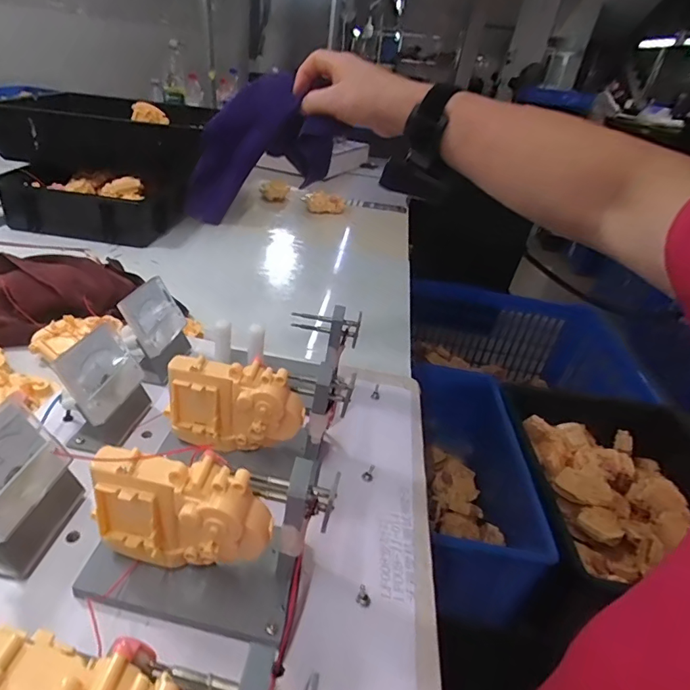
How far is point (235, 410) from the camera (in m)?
0.326
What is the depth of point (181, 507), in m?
0.242
